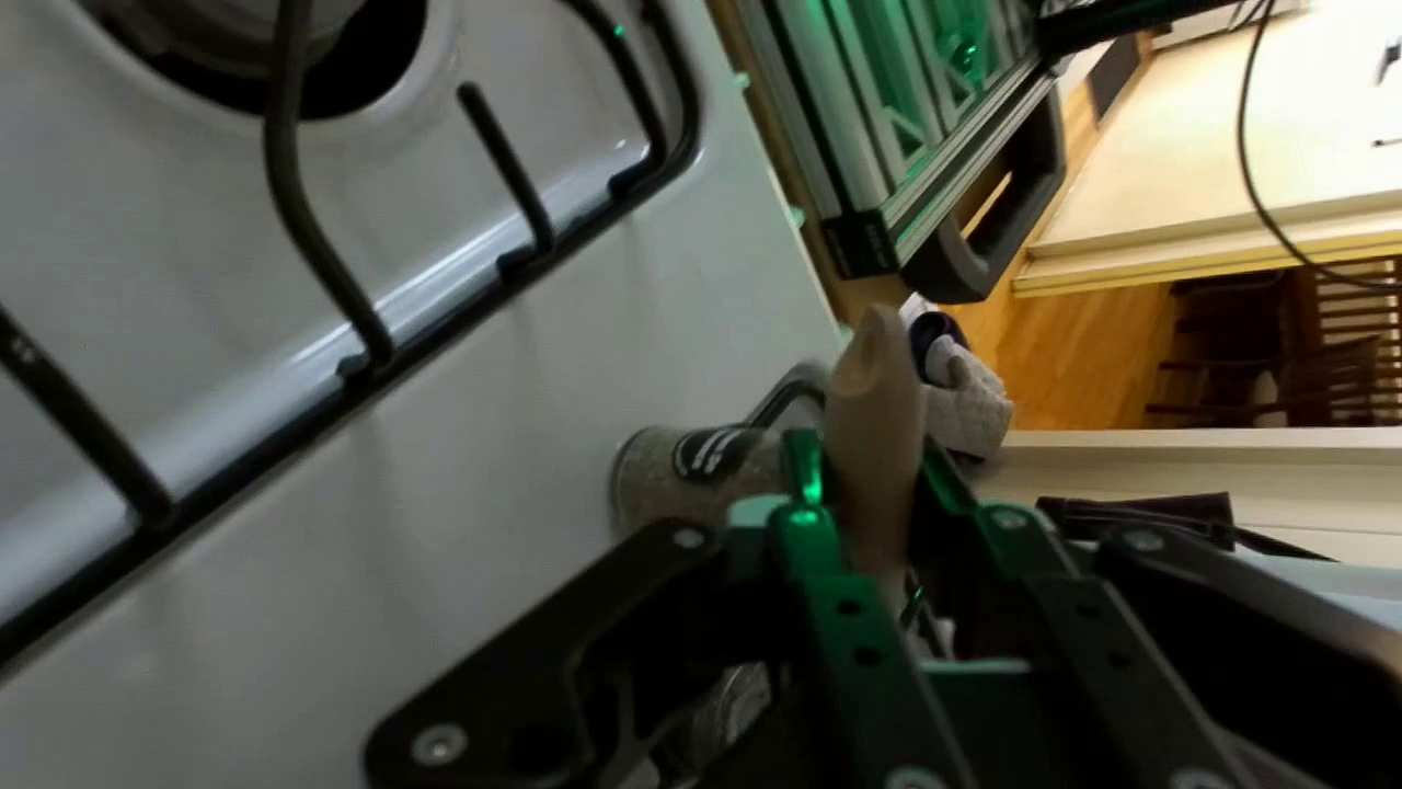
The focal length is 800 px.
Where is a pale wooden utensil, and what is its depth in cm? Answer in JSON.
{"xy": [876, 407], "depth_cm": 14.4}
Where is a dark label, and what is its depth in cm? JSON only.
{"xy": [692, 470], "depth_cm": 24.7}
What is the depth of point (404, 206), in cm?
24.9
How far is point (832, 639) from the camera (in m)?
0.09
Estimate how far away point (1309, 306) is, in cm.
344.9
